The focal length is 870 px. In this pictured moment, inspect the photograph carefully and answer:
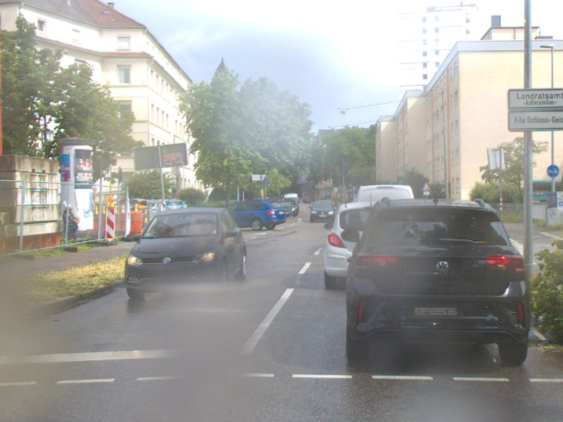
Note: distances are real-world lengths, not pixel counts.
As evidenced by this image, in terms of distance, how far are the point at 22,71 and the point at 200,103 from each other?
27.4 meters

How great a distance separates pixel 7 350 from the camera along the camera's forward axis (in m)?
10.2

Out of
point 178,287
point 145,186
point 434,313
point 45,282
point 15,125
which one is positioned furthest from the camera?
point 145,186

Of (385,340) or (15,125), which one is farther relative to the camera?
(15,125)

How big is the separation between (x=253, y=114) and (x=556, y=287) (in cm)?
5494

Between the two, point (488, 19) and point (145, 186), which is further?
point (145, 186)

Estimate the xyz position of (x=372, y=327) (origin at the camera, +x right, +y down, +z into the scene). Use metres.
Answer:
(0.83, 1.01, 7.84)

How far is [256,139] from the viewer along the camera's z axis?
64.9 m

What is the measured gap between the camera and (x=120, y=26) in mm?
78520

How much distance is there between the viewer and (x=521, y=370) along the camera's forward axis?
774 centimetres

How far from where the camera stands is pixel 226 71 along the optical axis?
6566cm

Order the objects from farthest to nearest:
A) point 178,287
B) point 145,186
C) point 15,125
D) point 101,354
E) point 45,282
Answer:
point 145,186, point 15,125, point 45,282, point 178,287, point 101,354

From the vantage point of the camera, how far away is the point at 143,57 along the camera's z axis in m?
77.7

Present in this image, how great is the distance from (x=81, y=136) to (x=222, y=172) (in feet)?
77.1

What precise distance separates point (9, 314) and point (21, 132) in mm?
28875

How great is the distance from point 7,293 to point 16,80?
25816mm

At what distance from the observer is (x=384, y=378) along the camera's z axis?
7691mm

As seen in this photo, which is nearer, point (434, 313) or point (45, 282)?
point (434, 313)

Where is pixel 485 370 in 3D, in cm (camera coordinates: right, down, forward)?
(185, 138, 774)

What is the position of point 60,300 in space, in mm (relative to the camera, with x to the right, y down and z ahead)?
(-3456, 1348, 14089)

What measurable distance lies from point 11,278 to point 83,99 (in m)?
24.7

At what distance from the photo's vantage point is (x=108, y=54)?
7854 cm

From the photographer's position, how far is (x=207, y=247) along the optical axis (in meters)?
15.1
